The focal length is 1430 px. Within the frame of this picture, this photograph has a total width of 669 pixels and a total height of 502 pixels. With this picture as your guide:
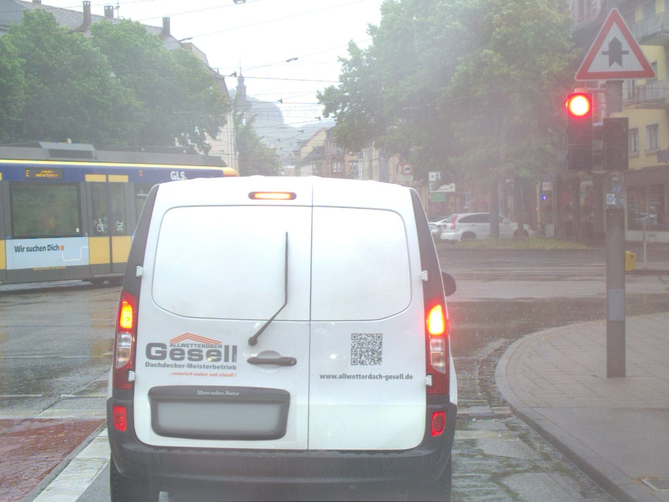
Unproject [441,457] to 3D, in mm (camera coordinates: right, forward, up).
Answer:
(512, 6835, -978)

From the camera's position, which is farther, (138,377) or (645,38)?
(645,38)

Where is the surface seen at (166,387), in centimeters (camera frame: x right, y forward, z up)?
(-81, 687, -65)

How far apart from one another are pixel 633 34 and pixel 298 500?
30.1 feet

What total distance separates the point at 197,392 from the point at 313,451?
623 mm

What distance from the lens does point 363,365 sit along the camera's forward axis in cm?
687

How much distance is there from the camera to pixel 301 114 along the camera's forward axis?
683 centimetres

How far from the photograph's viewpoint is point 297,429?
6803 mm

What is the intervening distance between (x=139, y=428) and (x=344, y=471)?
100 cm

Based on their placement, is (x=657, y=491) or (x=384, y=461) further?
(x=657, y=491)

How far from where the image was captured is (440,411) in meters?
6.80

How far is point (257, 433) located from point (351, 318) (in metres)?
0.71

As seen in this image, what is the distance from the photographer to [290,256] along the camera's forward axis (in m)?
6.86

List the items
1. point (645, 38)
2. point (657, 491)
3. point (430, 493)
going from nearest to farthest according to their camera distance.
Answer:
point (430, 493), point (657, 491), point (645, 38)

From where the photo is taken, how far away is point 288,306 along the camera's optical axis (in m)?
6.85

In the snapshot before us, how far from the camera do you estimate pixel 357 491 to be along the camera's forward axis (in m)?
6.75

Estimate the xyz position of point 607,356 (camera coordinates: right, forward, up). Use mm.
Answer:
(3273, 17182, -1257)

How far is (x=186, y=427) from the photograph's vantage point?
6.89 m

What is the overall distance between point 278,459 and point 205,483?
1.22ft

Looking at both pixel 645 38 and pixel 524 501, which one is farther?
pixel 645 38

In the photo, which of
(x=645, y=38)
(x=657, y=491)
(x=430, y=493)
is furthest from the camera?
(x=645, y=38)

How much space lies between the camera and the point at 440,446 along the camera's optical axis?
681cm

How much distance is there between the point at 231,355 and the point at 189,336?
0.22 metres
